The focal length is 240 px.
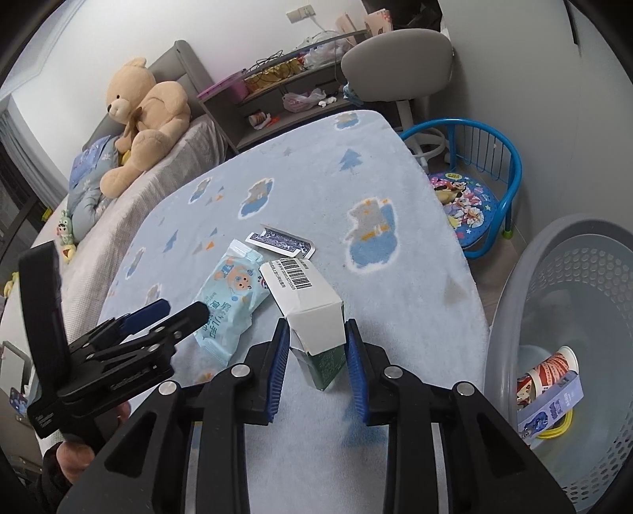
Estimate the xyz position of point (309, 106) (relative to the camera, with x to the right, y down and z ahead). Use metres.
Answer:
(-0.032, -0.736, 0.959)

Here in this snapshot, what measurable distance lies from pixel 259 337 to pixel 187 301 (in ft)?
0.442

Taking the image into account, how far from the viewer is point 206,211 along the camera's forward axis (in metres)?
0.399

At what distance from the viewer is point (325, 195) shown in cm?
28.3

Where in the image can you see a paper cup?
[550, 367]

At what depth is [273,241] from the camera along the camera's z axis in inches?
9.72

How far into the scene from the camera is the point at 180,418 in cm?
5.8

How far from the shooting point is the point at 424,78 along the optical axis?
50.7cm

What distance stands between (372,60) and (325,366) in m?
0.710

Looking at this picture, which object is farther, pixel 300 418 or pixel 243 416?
pixel 300 418

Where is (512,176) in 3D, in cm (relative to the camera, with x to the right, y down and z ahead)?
(46.7, -21.0, 41.2)

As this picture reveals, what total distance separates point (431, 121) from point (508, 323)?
24.58 inches

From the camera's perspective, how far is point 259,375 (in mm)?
79

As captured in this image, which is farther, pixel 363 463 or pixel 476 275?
pixel 476 275

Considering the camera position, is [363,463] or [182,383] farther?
[182,383]

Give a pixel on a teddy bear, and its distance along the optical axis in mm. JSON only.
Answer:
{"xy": [143, 118], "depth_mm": 971}

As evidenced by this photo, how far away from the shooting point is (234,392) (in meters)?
0.067

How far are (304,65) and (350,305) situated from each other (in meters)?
1.504

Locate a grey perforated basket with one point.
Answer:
(554, 276)

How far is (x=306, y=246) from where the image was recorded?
0.775 ft
